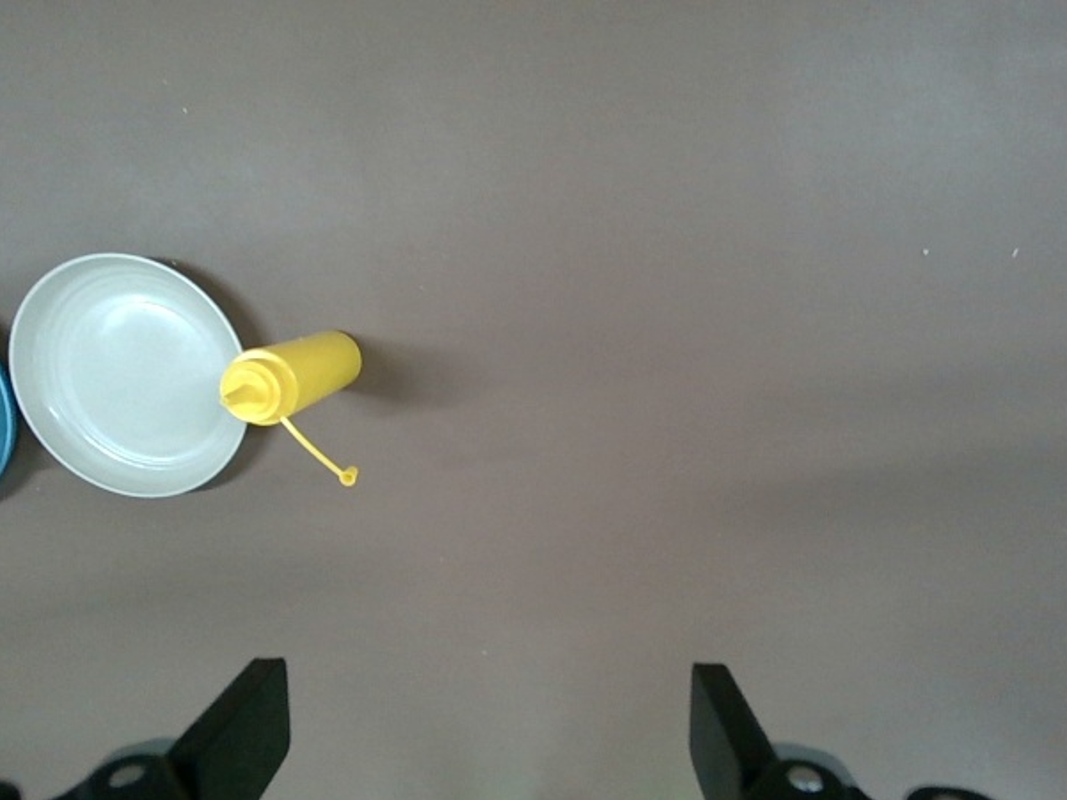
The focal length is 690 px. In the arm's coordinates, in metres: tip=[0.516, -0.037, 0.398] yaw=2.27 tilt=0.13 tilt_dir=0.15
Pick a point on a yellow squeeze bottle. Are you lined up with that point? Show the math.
Yellow squeeze bottle: pixel (292, 375)
Going straight down, the gripper lands at: (554, 391)
Offset right in the picture: about -0.167 m
Offset up in the picture: about 0.032 m
Picture right, in the arm's axes = (cos(yaw), sin(yaw)) = (cos(2.27), sin(2.27)) = (-0.644, 0.765)
Picture up, in the arm's axes = (-sin(yaw), cos(yaw)) = (-0.765, -0.644)
Move = offset right * picture right + offset up * picture up = -0.167 * (-0.644, 0.765) + 0.032 * (-0.765, -0.644) = (0.083, -0.148) m
Goal = tip + move = (0.516, -0.037) + (0.083, -0.148) = (0.599, -0.185) m
Length of the move = sqrt(0.083^2 + (-0.148)^2) = 0.170 m
Lined up (within 0.02 m)? 0.170 >= 0.02, so no
